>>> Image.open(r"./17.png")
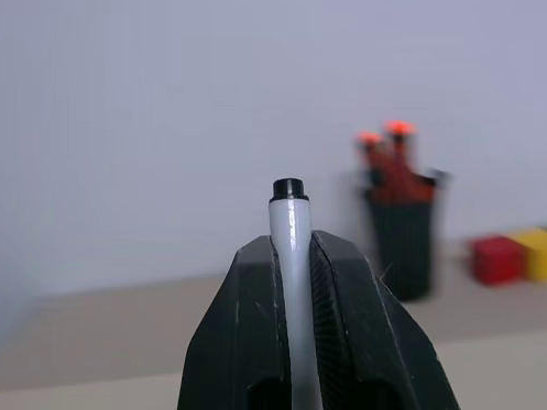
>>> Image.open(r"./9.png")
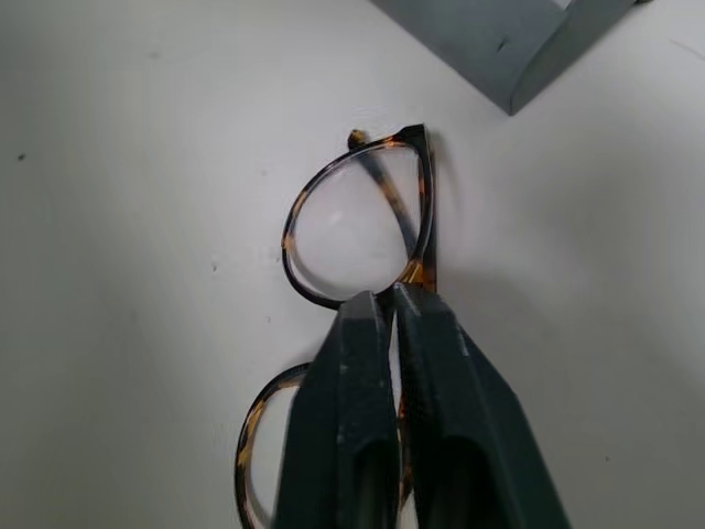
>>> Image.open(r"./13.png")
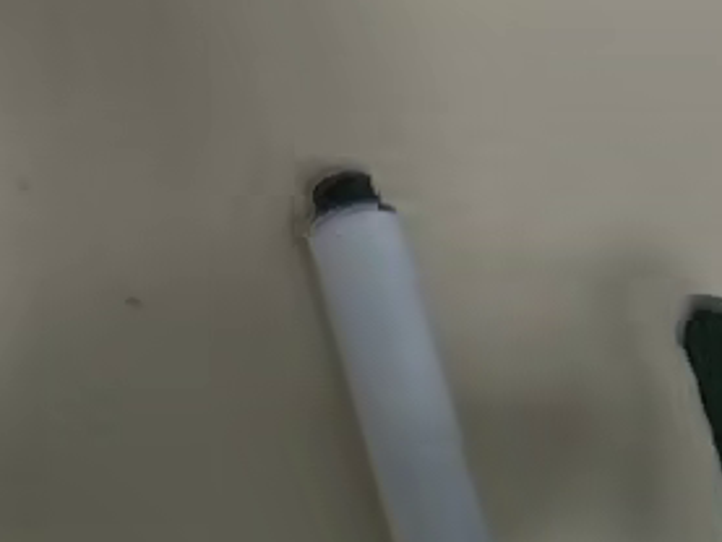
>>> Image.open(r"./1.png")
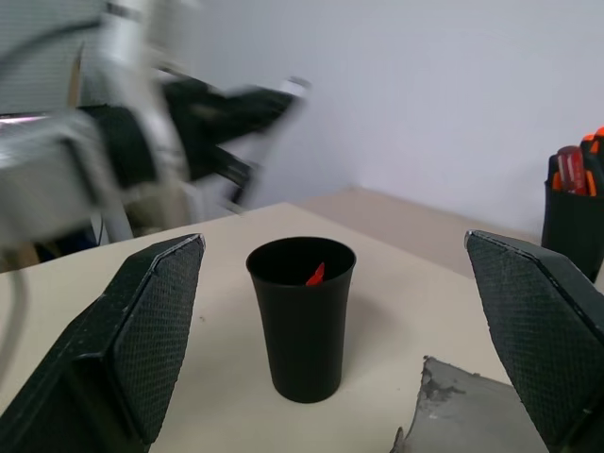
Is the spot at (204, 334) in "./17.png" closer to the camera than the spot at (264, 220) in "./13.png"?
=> yes
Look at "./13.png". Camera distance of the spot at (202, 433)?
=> roughly 10.2 centimetres
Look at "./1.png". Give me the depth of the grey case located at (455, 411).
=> roughly 26.6 centimetres
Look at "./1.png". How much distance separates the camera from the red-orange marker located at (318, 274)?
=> roughly 28.2 centimetres
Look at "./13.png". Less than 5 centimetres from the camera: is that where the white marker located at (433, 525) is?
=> no
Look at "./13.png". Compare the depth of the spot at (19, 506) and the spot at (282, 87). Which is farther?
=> the spot at (282, 87)
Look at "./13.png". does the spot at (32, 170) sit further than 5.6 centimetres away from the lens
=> yes
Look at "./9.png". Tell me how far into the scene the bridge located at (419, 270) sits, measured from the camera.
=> roughly 11.8 centimetres
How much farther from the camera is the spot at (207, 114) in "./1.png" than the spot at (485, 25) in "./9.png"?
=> 10.2 centimetres
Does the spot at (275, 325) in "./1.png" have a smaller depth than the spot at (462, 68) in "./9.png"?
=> no
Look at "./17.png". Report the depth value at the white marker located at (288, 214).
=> roughly 10.0 centimetres
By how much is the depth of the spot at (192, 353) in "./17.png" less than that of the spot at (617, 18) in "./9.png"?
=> 7.0 centimetres
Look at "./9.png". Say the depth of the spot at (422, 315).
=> roughly 7.9 centimetres
